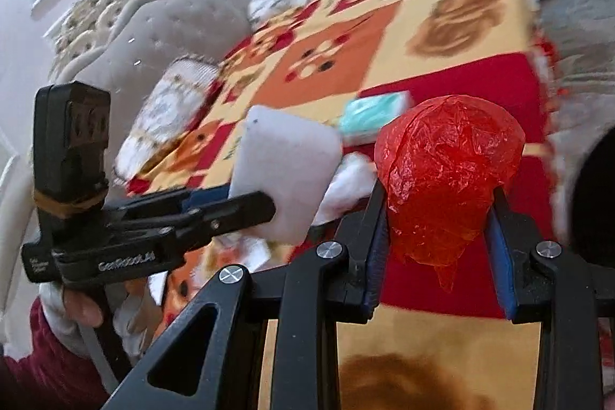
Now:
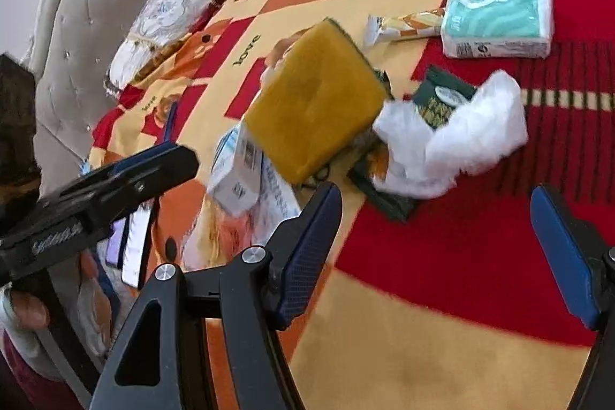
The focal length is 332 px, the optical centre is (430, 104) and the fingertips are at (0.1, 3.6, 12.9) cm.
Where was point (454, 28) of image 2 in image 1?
[344, 128]
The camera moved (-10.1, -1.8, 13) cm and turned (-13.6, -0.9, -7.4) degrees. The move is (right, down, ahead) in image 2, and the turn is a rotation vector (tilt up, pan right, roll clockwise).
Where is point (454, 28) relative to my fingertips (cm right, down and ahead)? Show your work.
Match in image 1: (344, 128)
Lens distortion: small
With the camera's turn undone = (344, 128) rotated by (13.6, 0.9, 7.4) degrees = (351, 38)
Disparity in x = 351 - 454 = -103 px
Pixels from centre = 351 - 430 = -79 px
Depth = (focal length · move right - pixels from centre · move ahead) / disparity = (332 · (-10.1) - (-79) · 13) / (-103) = (-3353.2 - (-1027)) / (-103) = -2326.2 / (-103) = 22.6 cm
Right of the camera ≈ 1.6 cm
Down from the camera ≈ -5.3 cm
From the fingertips = (right, down, depth) - fingertips = (1.6, -5.3, 22.6) - (0.1, 3.6, 12.9) = (1.5, -8.9, 9.7) cm
Between the fingers? no
